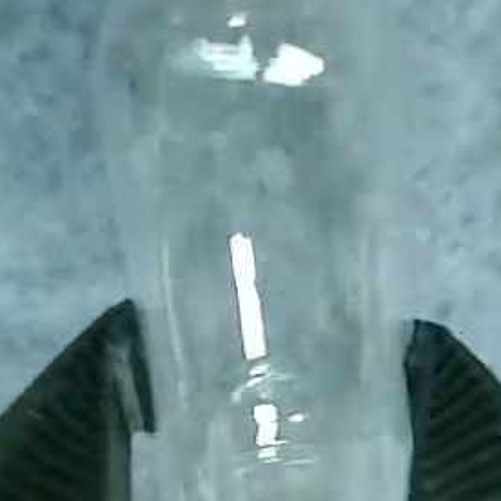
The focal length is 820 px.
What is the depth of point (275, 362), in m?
0.134
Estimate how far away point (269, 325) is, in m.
0.132
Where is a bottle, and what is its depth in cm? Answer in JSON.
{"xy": [238, 97], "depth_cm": 11.8}
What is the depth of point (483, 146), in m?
0.130
